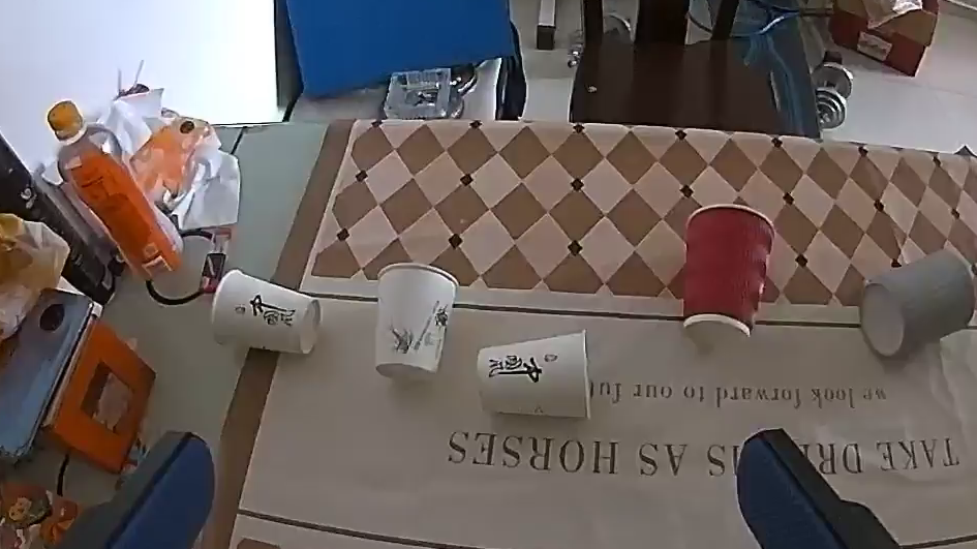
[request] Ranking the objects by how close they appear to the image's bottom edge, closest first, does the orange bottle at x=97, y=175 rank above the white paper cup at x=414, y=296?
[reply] No.
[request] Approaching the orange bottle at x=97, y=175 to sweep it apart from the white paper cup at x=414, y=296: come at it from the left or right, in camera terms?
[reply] Right.
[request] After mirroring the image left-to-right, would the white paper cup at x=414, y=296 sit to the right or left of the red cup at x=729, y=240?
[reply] Right.
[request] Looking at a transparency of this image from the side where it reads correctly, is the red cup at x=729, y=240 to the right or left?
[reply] Right.
